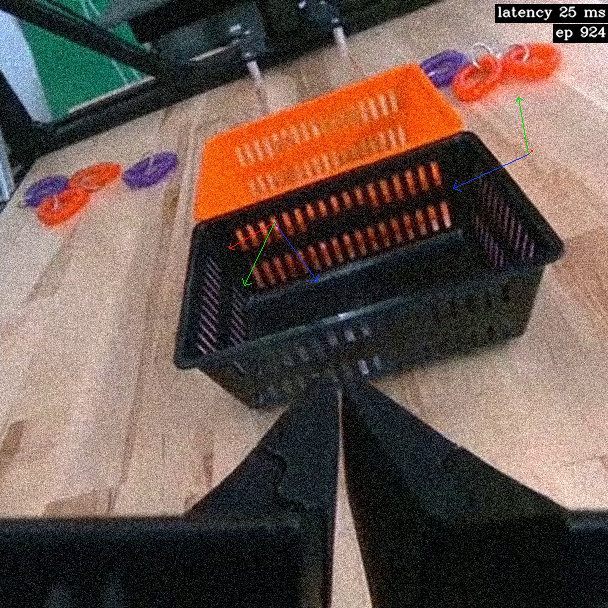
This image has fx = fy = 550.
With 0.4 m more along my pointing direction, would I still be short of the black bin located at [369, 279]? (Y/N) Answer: N.
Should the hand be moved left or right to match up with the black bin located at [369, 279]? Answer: Right.
